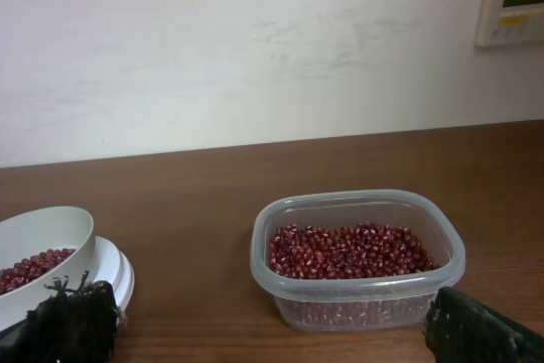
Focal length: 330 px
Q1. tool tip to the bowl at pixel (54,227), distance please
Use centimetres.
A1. Around 32.0cm, I'd say.

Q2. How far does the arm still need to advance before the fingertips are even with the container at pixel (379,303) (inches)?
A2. Still 4.1in.

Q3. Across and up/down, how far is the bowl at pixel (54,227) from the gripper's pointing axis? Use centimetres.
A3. Move the gripper 22.4cm to the left and 10.6cm down.

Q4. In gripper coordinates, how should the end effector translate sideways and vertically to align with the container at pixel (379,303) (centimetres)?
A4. Go 7.3cm to the right and 10.5cm down.

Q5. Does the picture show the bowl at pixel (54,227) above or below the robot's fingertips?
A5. In the picture, the bowl at pixel (54,227) is above the robot's fingertips.

